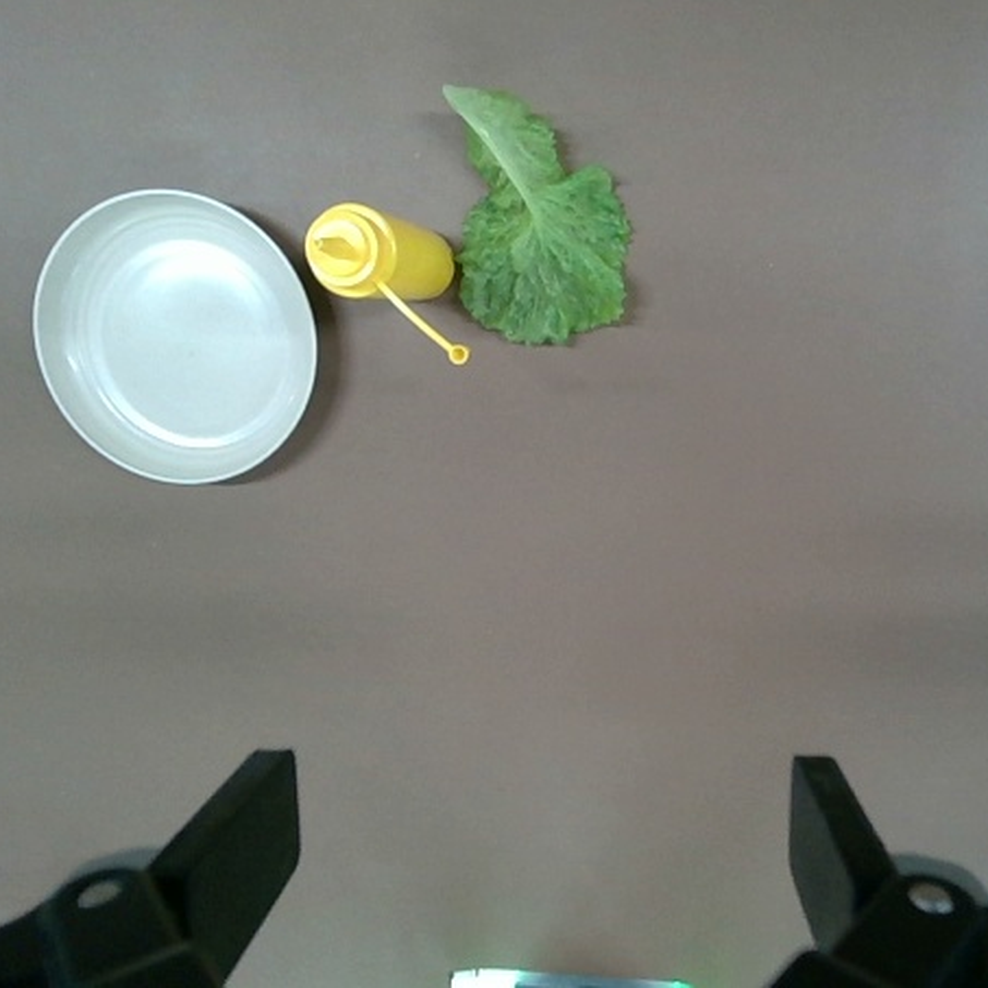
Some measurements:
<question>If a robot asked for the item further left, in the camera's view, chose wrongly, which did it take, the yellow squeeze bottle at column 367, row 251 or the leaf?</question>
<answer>The leaf.</answer>
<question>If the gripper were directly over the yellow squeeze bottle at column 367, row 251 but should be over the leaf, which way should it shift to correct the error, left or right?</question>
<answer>Right.</answer>
